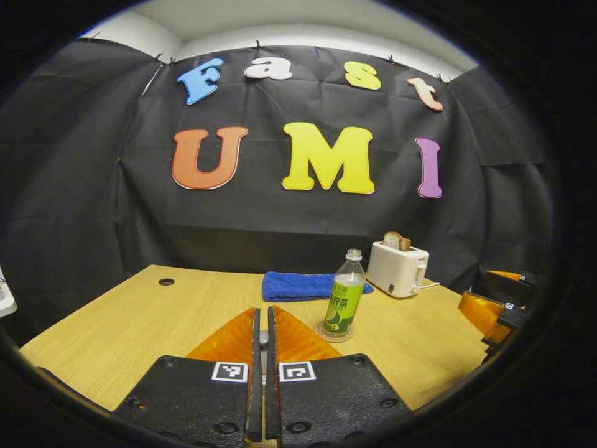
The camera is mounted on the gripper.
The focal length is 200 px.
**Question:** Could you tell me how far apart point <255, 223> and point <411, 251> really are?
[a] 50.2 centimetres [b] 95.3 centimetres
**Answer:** a

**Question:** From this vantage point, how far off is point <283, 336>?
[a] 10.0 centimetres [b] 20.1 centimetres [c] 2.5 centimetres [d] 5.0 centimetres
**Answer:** a

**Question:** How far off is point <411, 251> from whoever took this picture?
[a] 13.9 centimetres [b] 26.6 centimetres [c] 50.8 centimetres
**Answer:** c

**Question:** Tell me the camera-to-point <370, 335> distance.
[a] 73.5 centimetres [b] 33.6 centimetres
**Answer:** b

